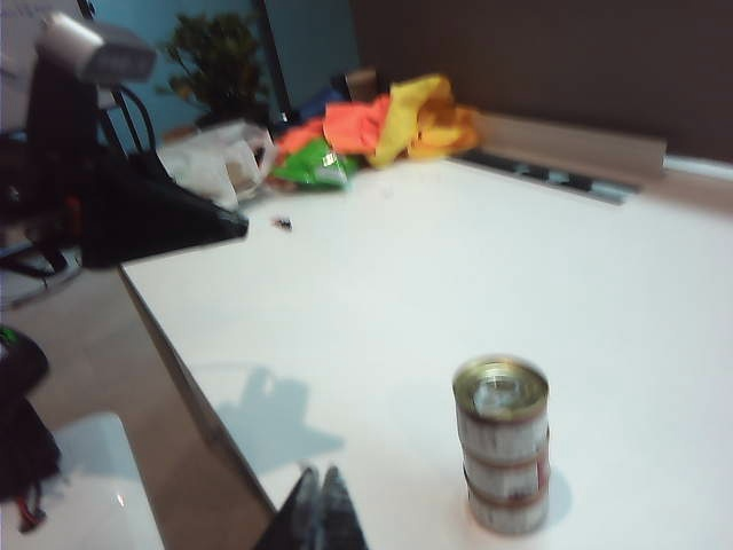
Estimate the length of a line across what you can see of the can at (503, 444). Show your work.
True size ≈ 5.0 cm
Edge pixels: (460, 445), (547, 444)
Size in the image = √((547 − 460)² + (445 − 444)²) = 87 px
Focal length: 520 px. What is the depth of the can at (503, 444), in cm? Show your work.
Distance from the camera = focal length × true size / size in the image = 520 × 5.0 / 87 = 29.9 cm
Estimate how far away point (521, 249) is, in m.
0.639
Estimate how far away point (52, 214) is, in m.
0.272
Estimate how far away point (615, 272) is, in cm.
56.4
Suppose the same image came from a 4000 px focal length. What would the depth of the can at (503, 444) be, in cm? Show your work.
Distance from the camera = focal length × true size / size in the image = 4000 × 5.0 / 87 = 229.9 cm
